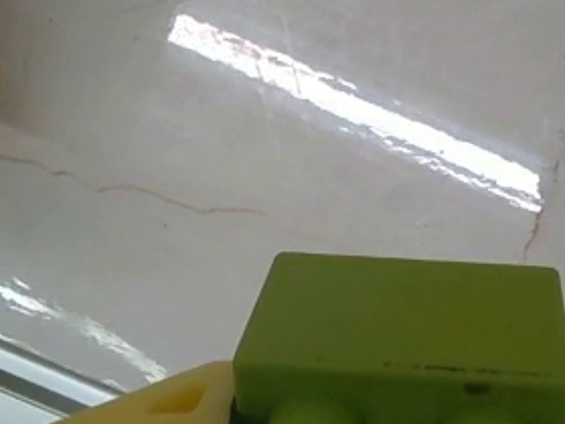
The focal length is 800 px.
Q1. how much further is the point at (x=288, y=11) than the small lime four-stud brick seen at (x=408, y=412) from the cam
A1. 124 mm

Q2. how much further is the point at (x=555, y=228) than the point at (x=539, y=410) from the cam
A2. 139 mm

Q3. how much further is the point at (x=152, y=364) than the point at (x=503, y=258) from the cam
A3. 51 mm

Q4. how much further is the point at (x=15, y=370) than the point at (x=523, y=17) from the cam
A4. 103 mm

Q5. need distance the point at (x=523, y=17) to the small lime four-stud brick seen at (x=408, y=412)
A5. 136 mm

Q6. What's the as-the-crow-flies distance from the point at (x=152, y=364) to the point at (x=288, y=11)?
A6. 129 mm

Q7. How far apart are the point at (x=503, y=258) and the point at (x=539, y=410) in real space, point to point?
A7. 153 mm

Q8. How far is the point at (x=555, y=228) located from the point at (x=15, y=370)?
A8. 186 mm

